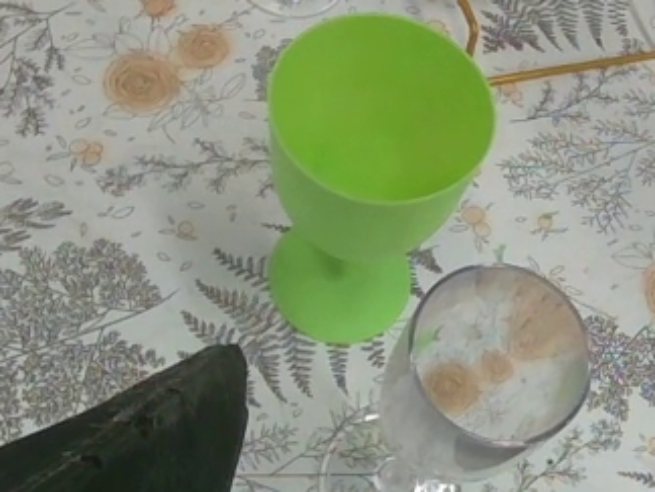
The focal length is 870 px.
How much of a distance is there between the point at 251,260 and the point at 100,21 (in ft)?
0.553

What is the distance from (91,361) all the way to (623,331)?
278 millimetres

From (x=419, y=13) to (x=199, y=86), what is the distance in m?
0.145

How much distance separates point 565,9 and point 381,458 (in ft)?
1.060

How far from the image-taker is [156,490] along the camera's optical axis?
11.6cm

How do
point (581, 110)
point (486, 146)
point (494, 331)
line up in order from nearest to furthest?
point (494, 331)
point (486, 146)
point (581, 110)

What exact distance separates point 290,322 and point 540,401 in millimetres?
236

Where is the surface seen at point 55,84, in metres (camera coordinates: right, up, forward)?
(-0.143, 0.087, 0.504)

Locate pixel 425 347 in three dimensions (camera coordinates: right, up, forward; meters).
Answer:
(0.027, -0.028, 0.237)

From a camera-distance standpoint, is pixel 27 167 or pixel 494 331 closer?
pixel 494 331

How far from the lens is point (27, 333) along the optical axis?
44.6 cm

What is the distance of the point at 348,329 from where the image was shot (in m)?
0.457

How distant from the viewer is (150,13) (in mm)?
530

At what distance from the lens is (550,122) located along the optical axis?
20.65 inches

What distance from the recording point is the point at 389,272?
1.545ft

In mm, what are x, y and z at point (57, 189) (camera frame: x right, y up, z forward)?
(-135, 29, 479)

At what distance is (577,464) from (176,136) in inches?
10.95

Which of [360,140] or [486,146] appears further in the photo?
[360,140]

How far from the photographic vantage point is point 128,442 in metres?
0.108

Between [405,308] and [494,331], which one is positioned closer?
[494,331]

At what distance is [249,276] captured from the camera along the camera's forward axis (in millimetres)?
467

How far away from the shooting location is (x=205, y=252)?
0.470 metres

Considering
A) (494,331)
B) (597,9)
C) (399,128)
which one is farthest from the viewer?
(597,9)
